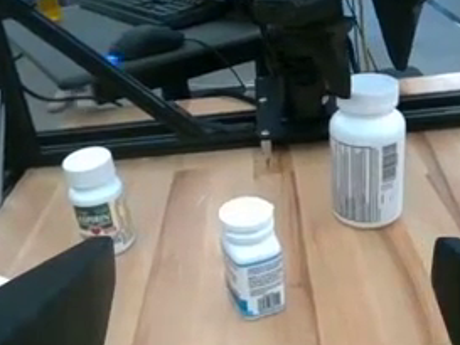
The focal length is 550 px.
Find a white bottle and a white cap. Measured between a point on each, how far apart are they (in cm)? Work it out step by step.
White bottle: pixel (369, 120), depth ≈ 45.7 cm
White cap: pixel (376, 86), depth ≈ 45.5 cm
Difference in the image plane ≈ 2.8 cm
Depth difference = 45.7 - 45.5 = 0.2 cm
Total distance = sqrt(difference in the image plane^2 + depth difference^2) = sqrt(2.8^2 + 0.2^2) = 2.8 cm
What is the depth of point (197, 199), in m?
0.580
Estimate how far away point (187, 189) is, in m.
0.601
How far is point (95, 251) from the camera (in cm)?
9.7
